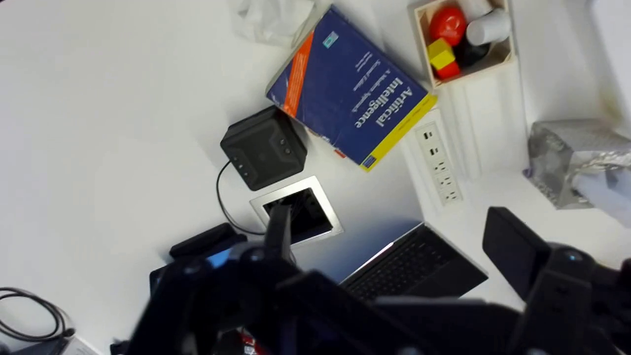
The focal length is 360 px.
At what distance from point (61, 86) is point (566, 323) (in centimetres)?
81.8

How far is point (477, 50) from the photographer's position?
0.574m

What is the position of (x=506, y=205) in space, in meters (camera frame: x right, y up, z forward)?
(0.401, -0.056, 0.773)

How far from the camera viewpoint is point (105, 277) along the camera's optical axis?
2.974 feet

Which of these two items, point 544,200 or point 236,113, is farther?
point 544,200

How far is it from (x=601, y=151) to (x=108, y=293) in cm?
110.7

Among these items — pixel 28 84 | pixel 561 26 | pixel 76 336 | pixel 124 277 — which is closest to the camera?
pixel 561 26

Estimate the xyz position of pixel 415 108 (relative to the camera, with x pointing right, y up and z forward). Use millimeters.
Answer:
(169, 123, 632)

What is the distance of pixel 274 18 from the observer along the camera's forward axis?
0.587 m

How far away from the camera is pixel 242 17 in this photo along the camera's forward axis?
23.78 inches

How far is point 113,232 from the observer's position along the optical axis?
2.746 ft

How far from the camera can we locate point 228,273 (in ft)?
0.371

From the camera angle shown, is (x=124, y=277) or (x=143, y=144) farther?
(x=124, y=277)

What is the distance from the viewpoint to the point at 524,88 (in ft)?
2.119

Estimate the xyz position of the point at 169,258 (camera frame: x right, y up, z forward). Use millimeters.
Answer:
(-360, -191, 872)

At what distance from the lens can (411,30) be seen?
60.5 centimetres

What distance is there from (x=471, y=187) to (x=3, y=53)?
91.7 centimetres

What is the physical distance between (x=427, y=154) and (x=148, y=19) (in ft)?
1.842

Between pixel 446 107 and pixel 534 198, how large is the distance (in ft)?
0.960

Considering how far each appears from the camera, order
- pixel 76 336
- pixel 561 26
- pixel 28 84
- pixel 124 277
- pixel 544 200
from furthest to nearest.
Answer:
pixel 76 336 > pixel 124 277 > pixel 544 200 > pixel 28 84 > pixel 561 26

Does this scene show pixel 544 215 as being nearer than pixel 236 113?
No

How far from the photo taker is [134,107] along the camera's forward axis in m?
0.686

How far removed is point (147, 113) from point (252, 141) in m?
0.221
